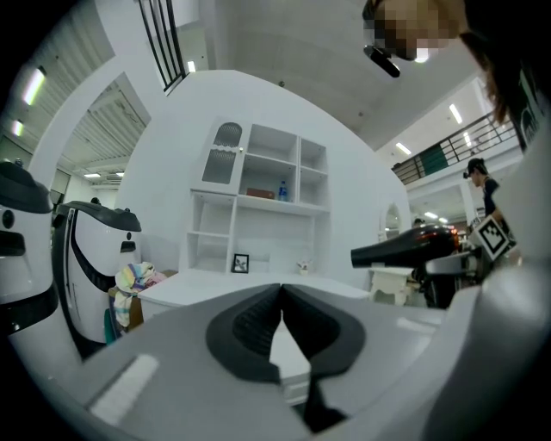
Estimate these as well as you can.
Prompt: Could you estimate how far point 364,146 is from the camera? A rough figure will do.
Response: Somewhere near 64in.

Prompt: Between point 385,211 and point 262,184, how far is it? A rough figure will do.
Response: Approximately 63in.

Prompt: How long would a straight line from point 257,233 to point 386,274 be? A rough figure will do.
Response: That's roughly 55in.

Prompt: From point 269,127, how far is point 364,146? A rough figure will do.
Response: Around 62in.

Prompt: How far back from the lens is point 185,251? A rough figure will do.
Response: That's 27in.

